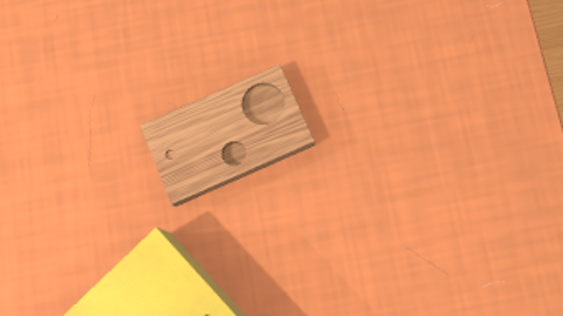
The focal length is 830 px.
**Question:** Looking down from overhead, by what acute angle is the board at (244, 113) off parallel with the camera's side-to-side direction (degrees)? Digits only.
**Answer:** 23

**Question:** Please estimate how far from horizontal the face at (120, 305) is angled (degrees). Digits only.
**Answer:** 0

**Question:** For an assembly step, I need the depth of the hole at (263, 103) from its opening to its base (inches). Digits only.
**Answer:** 0.3

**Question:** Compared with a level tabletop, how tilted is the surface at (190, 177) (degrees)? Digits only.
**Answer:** 0

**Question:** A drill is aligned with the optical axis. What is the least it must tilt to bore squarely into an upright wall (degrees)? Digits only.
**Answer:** 80

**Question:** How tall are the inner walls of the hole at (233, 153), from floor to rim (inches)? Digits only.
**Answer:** 0.4

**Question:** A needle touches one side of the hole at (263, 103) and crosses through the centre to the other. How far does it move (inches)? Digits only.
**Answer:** 1.2

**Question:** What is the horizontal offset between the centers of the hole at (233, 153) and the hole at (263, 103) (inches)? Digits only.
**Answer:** 1.6

